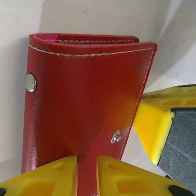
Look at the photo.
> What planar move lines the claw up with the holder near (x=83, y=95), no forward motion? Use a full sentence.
The sideways and vertical offset from the gripper's axis to the holder near (x=83, y=95) is 0.1in left and 1.4in up.
